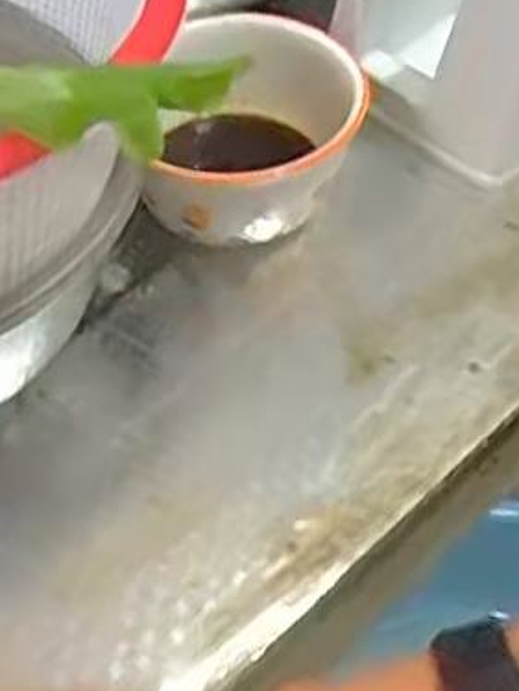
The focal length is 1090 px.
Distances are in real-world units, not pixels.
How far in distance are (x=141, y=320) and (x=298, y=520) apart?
0.12 metres

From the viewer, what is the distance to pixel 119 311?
0.48 meters

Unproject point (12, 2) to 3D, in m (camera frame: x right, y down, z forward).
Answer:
(-0.105, -0.145, 0.467)

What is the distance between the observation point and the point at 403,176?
0.54m

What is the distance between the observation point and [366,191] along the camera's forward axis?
0.53 meters

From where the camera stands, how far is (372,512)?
0.42 metres

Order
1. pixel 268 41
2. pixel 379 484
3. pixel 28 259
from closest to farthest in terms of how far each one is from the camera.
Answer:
pixel 28 259
pixel 379 484
pixel 268 41

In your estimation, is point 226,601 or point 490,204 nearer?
point 226,601

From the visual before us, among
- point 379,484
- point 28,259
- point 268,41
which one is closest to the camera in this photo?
point 28,259

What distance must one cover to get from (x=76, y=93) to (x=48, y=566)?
195 mm

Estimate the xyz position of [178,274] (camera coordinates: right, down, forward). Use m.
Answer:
(-0.038, -0.032, 0.505)

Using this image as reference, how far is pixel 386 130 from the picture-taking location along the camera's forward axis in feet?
1.78

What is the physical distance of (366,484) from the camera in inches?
16.76

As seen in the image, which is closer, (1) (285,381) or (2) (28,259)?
(2) (28,259)

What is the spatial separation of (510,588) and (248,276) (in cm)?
36.5

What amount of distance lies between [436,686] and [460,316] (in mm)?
208

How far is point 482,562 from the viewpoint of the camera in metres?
0.76

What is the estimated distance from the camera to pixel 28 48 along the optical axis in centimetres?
47.2

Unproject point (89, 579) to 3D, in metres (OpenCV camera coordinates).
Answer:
(-0.063, 0.087, 0.396)

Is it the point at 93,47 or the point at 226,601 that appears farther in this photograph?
the point at 93,47

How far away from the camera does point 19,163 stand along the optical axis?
29.7cm

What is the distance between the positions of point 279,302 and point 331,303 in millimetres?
23

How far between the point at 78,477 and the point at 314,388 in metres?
0.11
